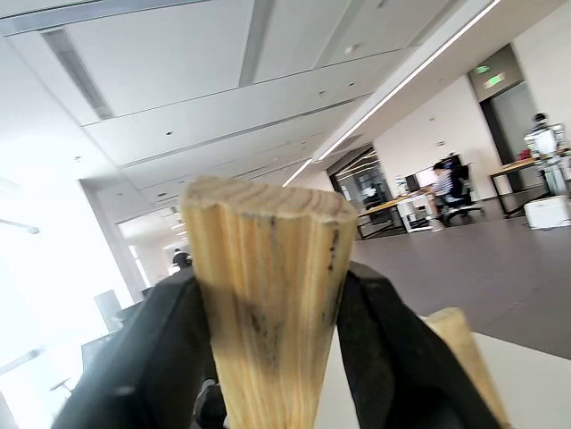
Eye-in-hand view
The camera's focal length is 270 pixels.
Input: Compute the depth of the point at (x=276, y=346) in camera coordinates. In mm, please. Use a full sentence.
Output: The point at (x=276, y=346) lies at roughly 82 millimetres from the camera.
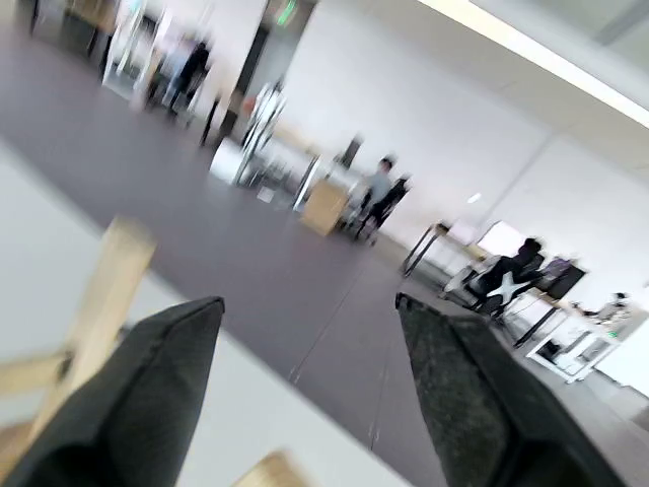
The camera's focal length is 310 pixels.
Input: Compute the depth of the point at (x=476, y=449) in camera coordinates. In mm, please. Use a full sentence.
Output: The point at (x=476, y=449) lies at roughly 61 millimetres from the camera.
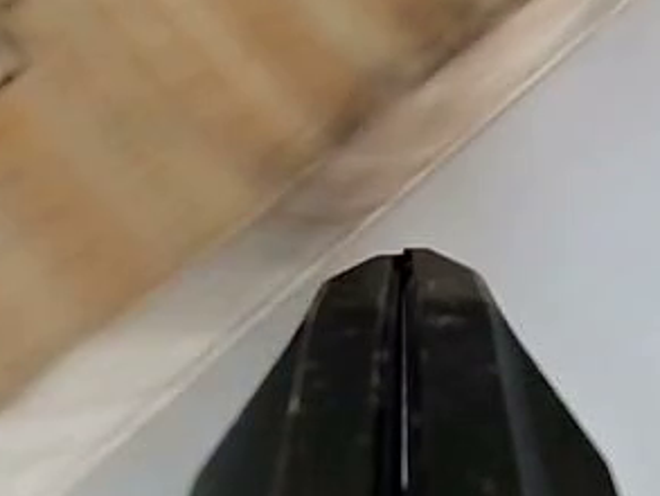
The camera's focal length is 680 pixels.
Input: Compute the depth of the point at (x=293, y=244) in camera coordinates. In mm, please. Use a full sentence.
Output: The point at (x=293, y=244) lies at roughly 110 millimetres from the camera.
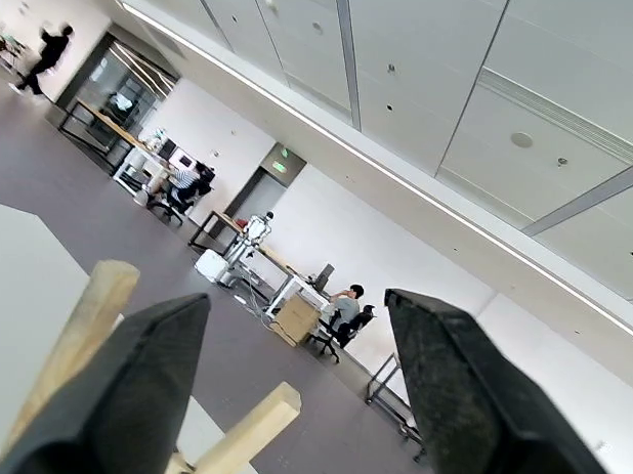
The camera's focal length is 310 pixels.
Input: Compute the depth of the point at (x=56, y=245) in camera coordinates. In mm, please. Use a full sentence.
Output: The point at (x=56, y=245) lies at roughly 593 millimetres from the camera.
